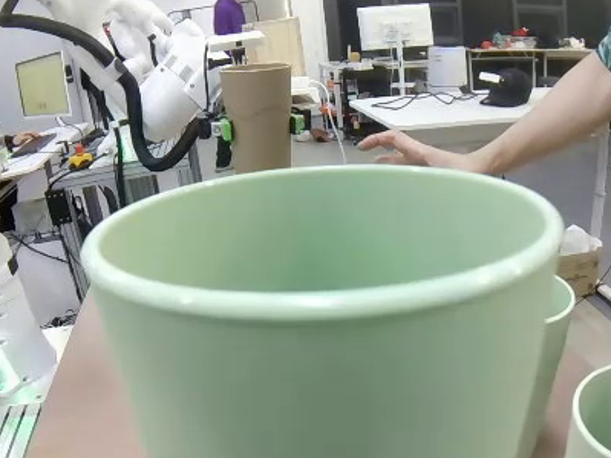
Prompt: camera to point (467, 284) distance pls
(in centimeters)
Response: 6.4 centimeters

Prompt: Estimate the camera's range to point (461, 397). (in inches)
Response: 2.7 inches

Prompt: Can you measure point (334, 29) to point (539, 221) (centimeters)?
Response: 581.5 centimeters

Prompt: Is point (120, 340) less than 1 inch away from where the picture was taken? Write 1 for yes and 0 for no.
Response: 0

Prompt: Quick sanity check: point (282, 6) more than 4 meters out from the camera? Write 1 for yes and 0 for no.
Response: 1

